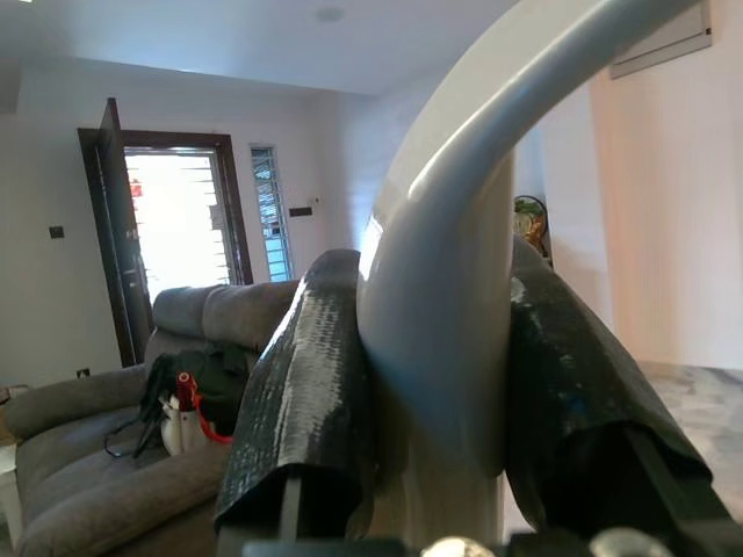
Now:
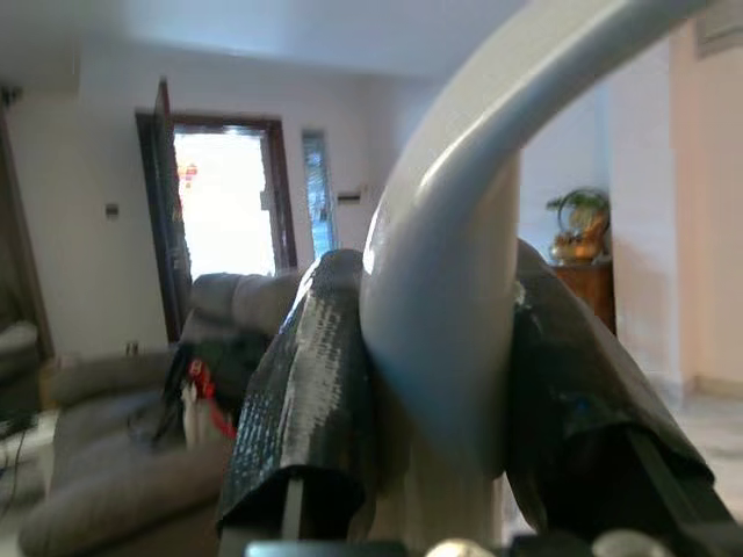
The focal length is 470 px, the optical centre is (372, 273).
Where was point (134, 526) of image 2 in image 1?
[135, 531]
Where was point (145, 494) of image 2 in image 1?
[144, 500]
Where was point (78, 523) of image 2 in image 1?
[80, 534]
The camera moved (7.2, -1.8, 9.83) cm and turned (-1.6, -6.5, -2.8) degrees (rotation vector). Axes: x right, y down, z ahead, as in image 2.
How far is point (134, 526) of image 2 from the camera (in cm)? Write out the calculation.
In image 1: (135, 531)
Lens distortion: small
Without the rotation = (135, 531) rotated by (1.6, 6.5, 2.8) degrees = (190, 492)
Disparity in x = 190 − 134 = 56 px
Pixels from centre = 190 − 372 = -182 px
Depth = (focal length × move right − pixels from centre × move ahead) / disparity = (470 × 7.2 − (-182) × 9.83) / 56 = (3384 − (-1789.06)) / 56 = 5173.06 / 56 = 92.4 cm
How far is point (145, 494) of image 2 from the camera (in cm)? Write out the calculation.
In image 1: (144, 500)
Lens distortion: small
Without the rotation = (144, 500) rotated by (1.6, 6.5, 2.8) degrees = (199, 464)
Disparity in x = 199 − 145 = 54 px
Pixels from centre = 199 − 372 = -173 px
Depth = (focal length × move right − pixels from centre × move ahead) / disparity = (470 × 7.2 − (-173) × 9.83) / 54 = (3384 − (-1700.59)) / 54 = 5084.59 / 54 = 94.2 cm
